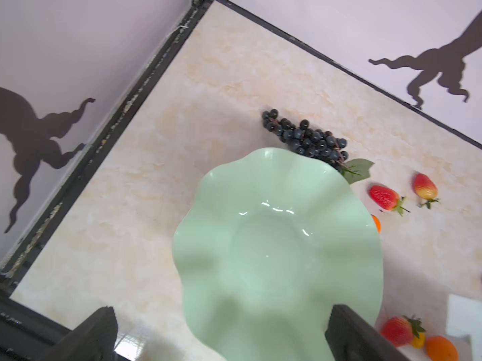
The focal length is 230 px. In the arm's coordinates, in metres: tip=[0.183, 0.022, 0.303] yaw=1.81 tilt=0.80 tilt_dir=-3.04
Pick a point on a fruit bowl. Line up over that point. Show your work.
Fruit bowl: at (277, 248)
Going straight down, the gripper lands at: (197, 290)
Gap right in the image: about 0.109 m
Gap up in the image: about 0.047 m
Image right, in the arm's axes = (cos(yaw), sin(yaw)) = (cos(1.81), sin(1.81)) = (-0.237, 0.972)
Image up, in the arm's axes = (-sin(yaw), cos(yaw)) = (-0.972, -0.237)
Move = gap right * image right + gap up * image up = 0.109 * (-0.237, 0.972) + 0.047 * (-0.972, -0.237) = (-0.072, 0.095) m
New position = tip + move = (0.183, 0.022) + (-0.072, 0.095) = (0.111, 0.117) m
Distance to move = sqrt((-0.072)^2 + 0.095^2) = 0.119 m
Already lined up (within 0.02 m)? 0.119 >= 0.02, so no
